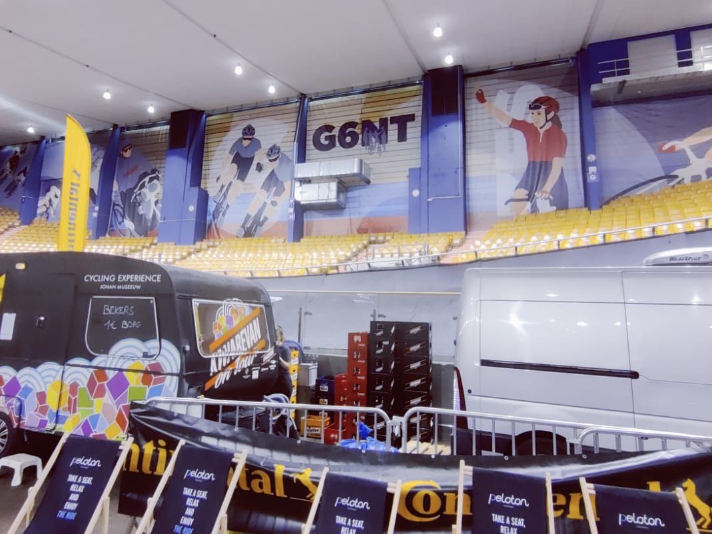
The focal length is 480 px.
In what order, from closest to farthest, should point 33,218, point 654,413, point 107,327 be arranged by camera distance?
1. point 654,413
2. point 107,327
3. point 33,218

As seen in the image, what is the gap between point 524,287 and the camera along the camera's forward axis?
461 centimetres

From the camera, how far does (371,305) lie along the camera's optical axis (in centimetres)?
973

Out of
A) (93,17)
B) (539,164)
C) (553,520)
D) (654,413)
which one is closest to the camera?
(553,520)

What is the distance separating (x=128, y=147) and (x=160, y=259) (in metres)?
5.93

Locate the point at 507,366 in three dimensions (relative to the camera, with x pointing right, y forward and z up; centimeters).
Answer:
(134, 447, -87)

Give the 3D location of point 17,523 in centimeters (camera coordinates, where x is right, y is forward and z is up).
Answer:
(-199, 278, -149)

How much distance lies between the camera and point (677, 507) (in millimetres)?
2669

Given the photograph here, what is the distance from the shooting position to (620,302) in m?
4.27

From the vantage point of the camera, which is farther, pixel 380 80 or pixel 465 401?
pixel 380 80

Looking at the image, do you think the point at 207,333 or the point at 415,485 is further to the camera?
the point at 207,333

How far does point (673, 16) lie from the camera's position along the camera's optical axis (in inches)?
415

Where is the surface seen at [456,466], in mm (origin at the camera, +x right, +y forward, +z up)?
(610, 3122, -1225)

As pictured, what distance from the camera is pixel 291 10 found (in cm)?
1033

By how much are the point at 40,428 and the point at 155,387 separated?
4.99ft

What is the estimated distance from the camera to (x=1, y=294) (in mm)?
5529

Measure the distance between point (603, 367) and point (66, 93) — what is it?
1684 centimetres

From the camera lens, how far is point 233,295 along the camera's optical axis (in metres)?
6.04

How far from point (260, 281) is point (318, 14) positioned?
21.3 ft

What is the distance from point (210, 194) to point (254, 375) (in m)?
11.4

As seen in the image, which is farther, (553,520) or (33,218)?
(33,218)

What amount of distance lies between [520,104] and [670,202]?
4467 mm

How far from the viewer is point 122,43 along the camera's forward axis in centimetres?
1165
